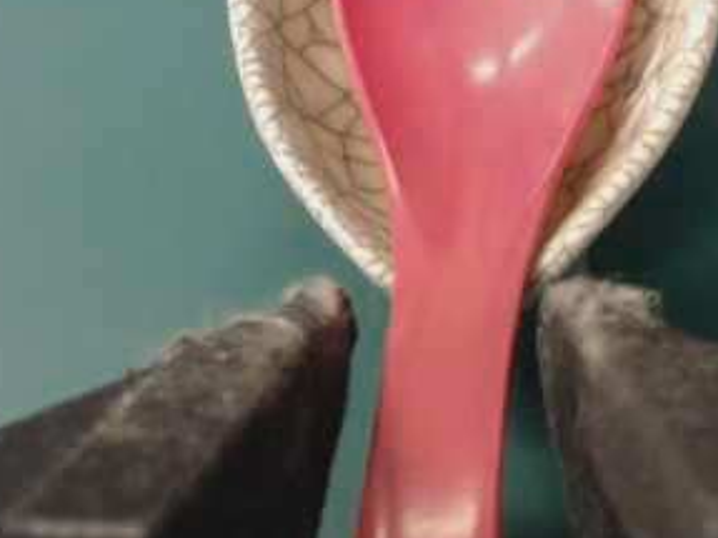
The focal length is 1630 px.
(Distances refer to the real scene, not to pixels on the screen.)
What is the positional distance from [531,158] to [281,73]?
0.114ft

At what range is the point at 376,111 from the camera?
0.20m

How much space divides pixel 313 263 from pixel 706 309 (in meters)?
0.05

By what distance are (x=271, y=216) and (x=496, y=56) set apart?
0.04 metres

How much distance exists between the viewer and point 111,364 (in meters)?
0.21

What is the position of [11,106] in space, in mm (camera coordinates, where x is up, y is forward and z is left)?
(23, 237, 50)

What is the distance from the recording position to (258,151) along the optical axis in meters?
0.23

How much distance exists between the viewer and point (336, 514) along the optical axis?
0.20 m

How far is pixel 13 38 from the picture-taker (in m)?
0.24

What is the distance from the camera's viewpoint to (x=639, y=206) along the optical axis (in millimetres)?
214

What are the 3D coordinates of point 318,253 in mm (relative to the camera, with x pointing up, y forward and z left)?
(2, 217, 5)

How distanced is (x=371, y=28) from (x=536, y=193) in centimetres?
3.2

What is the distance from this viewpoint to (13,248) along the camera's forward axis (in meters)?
0.22

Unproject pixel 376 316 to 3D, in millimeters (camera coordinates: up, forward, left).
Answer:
(-6, 209, -2)

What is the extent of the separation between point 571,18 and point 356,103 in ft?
0.10

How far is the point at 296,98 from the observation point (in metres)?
0.20

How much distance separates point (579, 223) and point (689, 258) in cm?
2.7

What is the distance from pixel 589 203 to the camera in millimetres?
189
